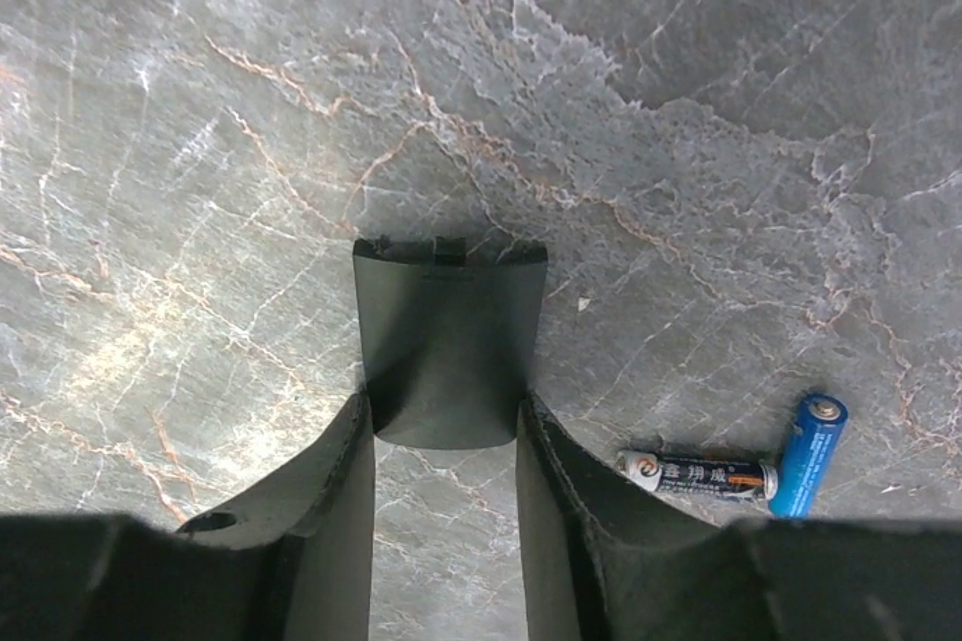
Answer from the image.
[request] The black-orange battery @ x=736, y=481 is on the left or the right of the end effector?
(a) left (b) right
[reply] (b) right
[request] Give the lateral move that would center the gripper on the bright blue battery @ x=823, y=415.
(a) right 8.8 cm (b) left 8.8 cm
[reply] (a) right 8.8 cm
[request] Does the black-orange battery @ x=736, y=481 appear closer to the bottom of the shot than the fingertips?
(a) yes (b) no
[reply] (a) yes
